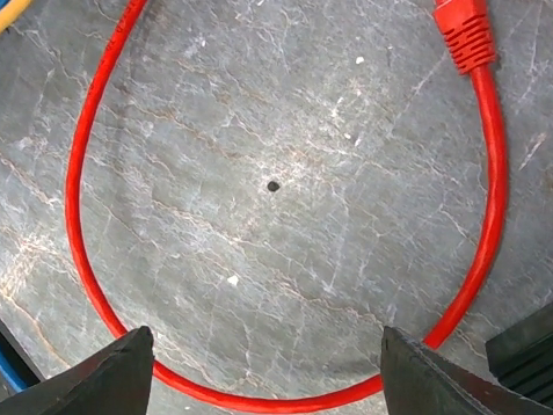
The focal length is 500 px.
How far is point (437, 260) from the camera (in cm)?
17.6
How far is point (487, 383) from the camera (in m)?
0.098
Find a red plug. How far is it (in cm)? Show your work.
Pixel: (455, 22)
Endpoints: (444, 38), (490, 29)
Span in pixels = sqrt((490 - 444)^2 + (38 - 29)^2) = 47 px
True span: about 1.4 cm
Distance from the camera = focal length * true span / span in pixels = 500 * 1.4 / 47 = 14.9 cm
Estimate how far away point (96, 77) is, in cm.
20.8
